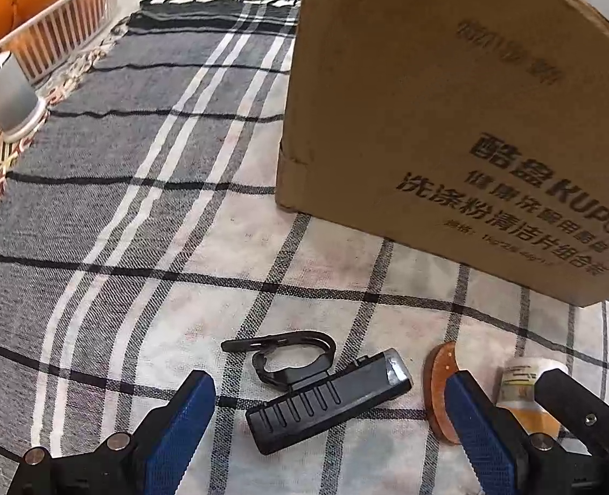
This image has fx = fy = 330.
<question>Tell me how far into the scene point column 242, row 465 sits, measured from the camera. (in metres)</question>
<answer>It's roughly 0.127 metres from the lens.</answer>
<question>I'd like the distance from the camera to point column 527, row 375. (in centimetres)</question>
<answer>Depth: 12.8 centimetres.</answer>
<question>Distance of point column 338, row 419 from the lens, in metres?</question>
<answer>Somewhere near 0.118 metres.</answer>
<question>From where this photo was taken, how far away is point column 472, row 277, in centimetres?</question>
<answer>17.9 centimetres.</answer>
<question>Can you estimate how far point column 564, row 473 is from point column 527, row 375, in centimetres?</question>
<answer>Around 9.8 centimetres, point to point.</answer>
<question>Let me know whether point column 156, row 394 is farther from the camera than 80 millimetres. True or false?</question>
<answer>True.</answer>
